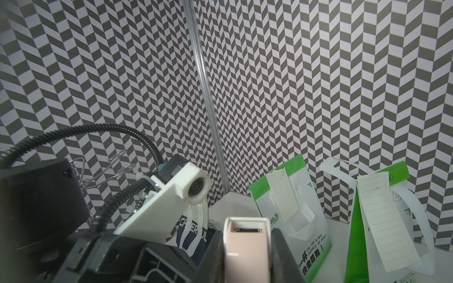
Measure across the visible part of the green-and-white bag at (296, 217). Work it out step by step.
True size ≈ 28.0 cm
Edges: (274, 169), (319, 268)
Size in the image = √((319 − 274)² + (268 − 169)²) = 109 px
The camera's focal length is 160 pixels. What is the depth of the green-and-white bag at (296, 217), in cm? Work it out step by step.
Depth = focal length × true size ÷ size in the image = 160 × 28.0 ÷ 109 = 41.1 cm
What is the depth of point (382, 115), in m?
0.40
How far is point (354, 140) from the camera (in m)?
0.45
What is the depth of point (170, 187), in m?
0.15
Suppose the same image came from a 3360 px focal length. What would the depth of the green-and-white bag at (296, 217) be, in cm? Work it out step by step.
Depth = focal length × true size ÷ size in the image = 3360 × 28.0 ÷ 109 = 863.1 cm
